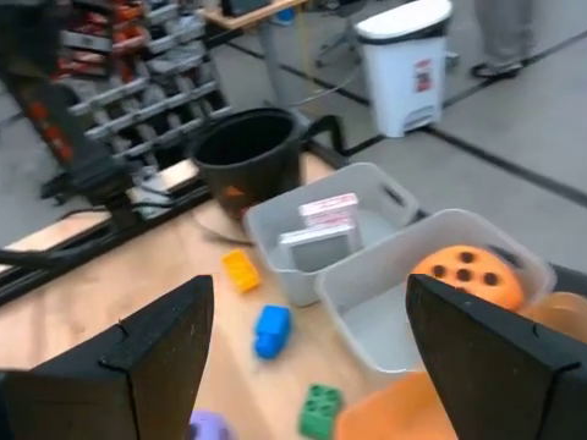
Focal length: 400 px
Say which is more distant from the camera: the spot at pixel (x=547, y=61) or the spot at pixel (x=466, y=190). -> spot at pixel (x=547, y=61)
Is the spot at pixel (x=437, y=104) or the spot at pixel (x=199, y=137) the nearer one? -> spot at pixel (x=199, y=137)
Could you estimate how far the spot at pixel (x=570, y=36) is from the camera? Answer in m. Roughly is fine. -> 2.8
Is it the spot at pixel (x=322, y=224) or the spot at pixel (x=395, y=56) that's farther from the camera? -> spot at pixel (x=395, y=56)
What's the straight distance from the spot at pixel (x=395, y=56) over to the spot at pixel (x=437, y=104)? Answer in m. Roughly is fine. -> 0.4
